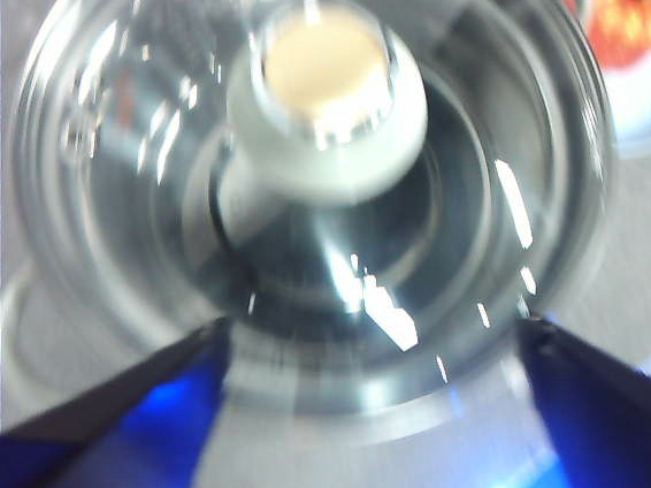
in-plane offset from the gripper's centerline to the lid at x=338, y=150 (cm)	left by 1 and up by 3
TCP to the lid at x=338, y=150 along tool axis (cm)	6
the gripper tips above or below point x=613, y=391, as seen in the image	above
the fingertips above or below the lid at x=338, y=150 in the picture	below
